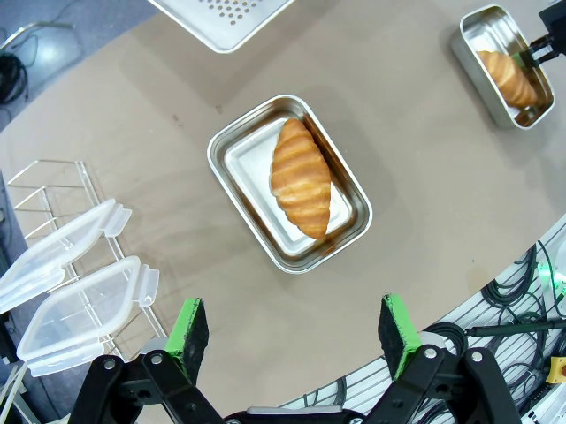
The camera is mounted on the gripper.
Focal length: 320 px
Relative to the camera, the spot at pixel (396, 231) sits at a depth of 41.1cm.
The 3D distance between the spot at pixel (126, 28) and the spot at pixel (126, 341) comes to 140.3cm.
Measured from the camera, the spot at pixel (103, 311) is 40.2cm away.
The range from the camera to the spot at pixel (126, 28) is 119.8cm.
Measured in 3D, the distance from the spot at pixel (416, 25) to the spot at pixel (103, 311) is 62.9cm.
